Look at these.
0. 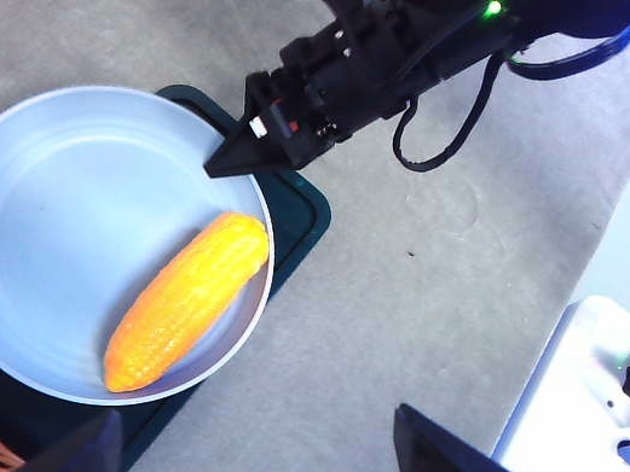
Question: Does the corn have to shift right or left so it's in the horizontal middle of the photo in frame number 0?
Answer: Right

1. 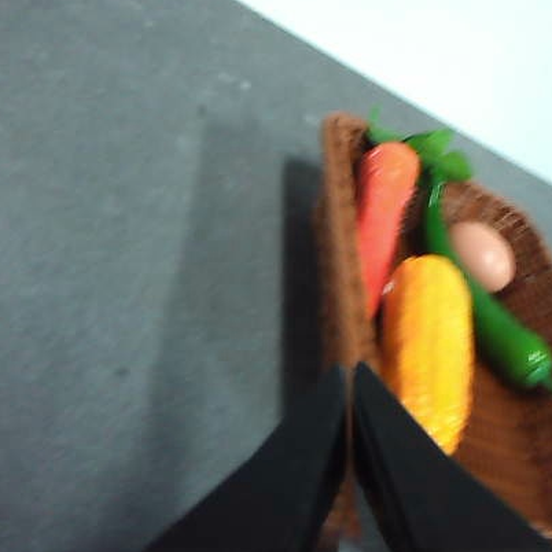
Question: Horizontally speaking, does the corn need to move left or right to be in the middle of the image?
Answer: Left

